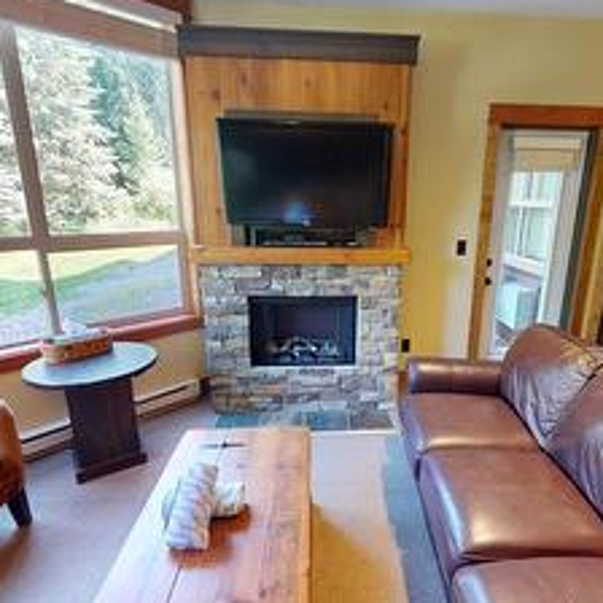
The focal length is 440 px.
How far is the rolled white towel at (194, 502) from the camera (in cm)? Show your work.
Opposite edges: (196, 462), (184, 552)
Physical size ≈ 27.3 cm
Size in the image = √((196 − 184)² + (552 − 462)²) = 91 px
Distance from the camera = focal length × physical size ÷ size in the image = 440 × 27.3 ÷ 91 = 132.0 cm
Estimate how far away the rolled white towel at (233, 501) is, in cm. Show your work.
Opposite edges: (230, 479), (230, 518)
Physical size ≈ 12.7 cm
Size in the image = 518 − 479 = 39 px
Distance from the camera = focal length × physical size ÷ size in the image = 440 × 12.7 ÷ 39 = 143.3 cm
